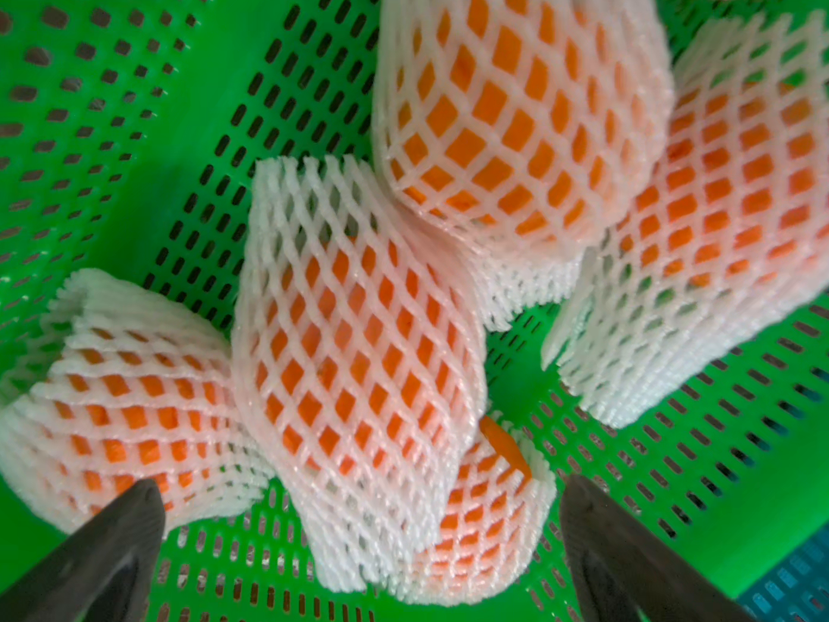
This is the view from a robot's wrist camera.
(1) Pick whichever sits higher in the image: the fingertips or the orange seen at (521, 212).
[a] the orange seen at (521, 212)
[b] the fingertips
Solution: [a]
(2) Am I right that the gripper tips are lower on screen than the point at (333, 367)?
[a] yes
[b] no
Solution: [a]
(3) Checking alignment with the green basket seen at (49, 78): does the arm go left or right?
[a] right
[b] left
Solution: [b]
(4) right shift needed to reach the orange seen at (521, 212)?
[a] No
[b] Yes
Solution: [b]
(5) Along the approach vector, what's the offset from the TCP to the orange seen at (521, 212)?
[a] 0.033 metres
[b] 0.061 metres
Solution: [a]
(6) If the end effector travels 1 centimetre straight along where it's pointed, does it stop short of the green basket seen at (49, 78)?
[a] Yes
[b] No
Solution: [a]
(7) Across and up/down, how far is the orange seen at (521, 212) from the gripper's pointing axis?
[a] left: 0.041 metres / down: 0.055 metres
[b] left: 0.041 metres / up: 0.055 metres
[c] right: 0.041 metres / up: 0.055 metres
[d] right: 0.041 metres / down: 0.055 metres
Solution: [c]
